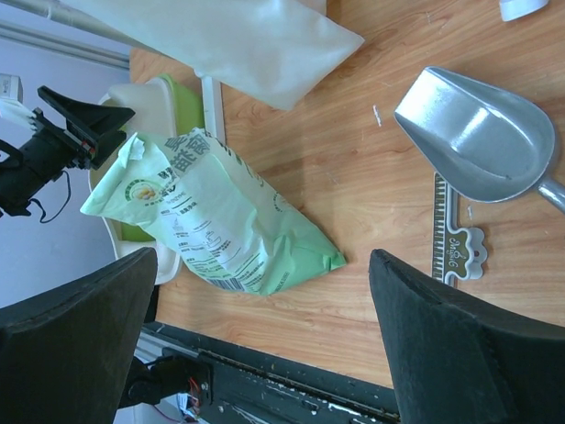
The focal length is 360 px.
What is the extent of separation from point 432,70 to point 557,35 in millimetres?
89

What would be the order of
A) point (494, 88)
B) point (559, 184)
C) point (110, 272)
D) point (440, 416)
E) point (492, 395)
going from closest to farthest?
point (492, 395)
point (440, 416)
point (110, 272)
point (559, 184)
point (494, 88)

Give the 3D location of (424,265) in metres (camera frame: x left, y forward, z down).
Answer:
(-0.140, 0.353, 0.053)

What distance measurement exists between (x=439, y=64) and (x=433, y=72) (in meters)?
0.038

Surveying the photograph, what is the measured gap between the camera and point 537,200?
0.284m

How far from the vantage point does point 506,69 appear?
0.300 m

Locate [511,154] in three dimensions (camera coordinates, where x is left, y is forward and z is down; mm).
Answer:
(-188, 293, -47)

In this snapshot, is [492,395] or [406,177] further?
[406,177]

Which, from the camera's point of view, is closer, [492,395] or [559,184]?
[492,395]

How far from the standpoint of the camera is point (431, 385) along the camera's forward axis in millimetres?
91

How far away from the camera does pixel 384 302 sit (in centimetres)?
12.9

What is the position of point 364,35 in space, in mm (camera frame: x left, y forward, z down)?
(-93, 404, -201)

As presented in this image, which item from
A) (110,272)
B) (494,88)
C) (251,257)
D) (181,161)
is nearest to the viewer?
(110,272)

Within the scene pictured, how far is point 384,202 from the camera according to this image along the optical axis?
38.6 centimetres

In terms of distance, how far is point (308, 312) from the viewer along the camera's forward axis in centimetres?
46.7

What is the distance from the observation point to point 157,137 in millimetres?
386

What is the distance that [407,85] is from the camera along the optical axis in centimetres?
36.6

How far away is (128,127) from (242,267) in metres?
0.309

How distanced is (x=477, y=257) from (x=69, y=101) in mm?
528

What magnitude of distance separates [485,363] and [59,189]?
3.235ft

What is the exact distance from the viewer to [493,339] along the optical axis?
0.215ft

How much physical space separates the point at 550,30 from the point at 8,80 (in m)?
0.621

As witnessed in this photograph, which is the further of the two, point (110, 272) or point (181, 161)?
point (181, 161)
